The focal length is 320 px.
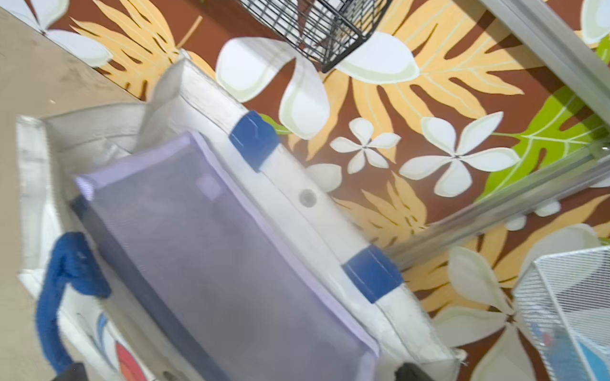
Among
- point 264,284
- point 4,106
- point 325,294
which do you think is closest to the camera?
point 264,284

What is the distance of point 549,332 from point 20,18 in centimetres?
74.2

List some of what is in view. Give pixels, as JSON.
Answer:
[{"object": "pencil pouch", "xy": [222, 290]}]

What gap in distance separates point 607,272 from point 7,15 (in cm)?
76.3

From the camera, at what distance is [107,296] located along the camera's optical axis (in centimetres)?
14.4

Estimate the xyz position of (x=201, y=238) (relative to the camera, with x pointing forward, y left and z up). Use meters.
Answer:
(0.216, 0.074, -0.032)

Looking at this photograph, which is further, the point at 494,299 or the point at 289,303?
the point at 494,299

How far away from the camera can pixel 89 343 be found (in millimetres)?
276

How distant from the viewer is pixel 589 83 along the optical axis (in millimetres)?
408

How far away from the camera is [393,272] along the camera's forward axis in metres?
0.27

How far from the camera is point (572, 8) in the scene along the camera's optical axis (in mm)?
391

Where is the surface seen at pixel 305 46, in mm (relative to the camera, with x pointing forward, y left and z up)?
(436, 4, 176)

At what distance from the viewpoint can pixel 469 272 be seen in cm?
56.4

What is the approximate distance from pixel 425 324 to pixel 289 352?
115mm

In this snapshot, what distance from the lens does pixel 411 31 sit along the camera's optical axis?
415 millimetres

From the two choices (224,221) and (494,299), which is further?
(494,299)

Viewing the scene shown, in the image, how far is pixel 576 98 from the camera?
1.488ft

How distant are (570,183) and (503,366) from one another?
239 millimetres
